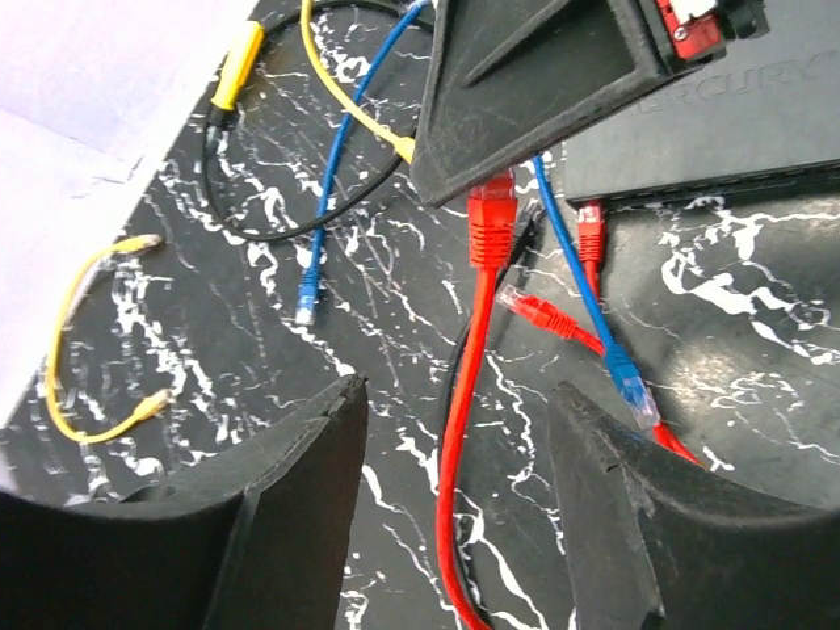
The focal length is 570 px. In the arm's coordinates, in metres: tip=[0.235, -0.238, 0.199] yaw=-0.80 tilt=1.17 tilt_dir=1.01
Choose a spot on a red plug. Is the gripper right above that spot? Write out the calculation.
Red plug: pixel (591, 222)
Spot straight below the gripper: (623, 422)
Error right in the image ~ -0.007 m
Error up in the image ~ 0.110 m
Image right, in the arm's axes = (cos(yaw), sin(yaw)) = (cos(-0.80), sin(-0.80)) = (0.697, -0.717)
Image up, in the arm's axes = (-sin(yaw), cos(yaw)) = (0.717, 0.697)
Move = error right * image right + error up * image up = -0.007 * (0.697, -0.717) + 0.110 * (0.717, 0.697) = (0.074, 0.082) m
Target = tip + move = (0.235, -0.238) + (0.074, 0.082) = (0.309, -0.156) m
Length of the move = sqrt(0.074**2 + 0.082**2) = 0.110 m
Lined up (within 0.02 m)? 0.110 >= 0.02, so no
